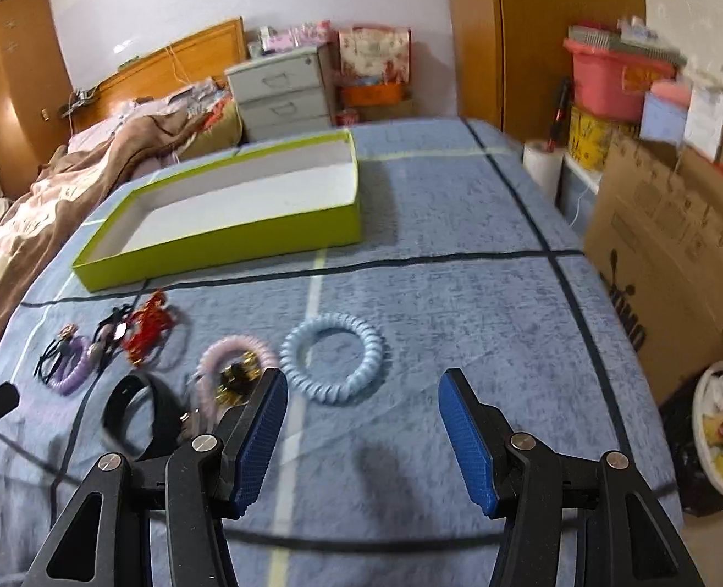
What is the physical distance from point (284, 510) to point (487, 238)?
20.5 centimetres

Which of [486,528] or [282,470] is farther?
[282,470]

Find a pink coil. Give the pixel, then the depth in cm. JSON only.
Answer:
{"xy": [234, 362], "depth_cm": 17.7}

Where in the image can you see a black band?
(143,417)

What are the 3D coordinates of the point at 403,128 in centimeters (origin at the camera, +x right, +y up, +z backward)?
(5.3, 20.6, -38.7)

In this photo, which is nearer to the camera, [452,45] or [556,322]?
[556,322]

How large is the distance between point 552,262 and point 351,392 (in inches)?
6.02

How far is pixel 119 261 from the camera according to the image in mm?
230

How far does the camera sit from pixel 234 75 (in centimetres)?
110.2

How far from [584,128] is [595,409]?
3.210 ft

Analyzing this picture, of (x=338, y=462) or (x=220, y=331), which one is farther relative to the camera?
(x=220, y=331)

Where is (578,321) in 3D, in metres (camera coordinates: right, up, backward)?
(0.123, -0.016, -0.164)

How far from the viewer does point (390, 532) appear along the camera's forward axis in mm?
110

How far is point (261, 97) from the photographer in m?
1.19

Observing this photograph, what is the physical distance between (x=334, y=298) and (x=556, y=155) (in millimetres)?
1024

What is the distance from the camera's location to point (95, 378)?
180 millimetres

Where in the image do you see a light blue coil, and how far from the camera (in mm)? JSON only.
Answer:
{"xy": [332, 356], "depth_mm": 176}

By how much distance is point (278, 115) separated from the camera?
49.74 inches

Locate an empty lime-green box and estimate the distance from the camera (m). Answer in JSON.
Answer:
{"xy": [230, 240], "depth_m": 0.228}

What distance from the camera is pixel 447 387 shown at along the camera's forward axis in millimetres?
109

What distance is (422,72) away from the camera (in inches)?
58.31
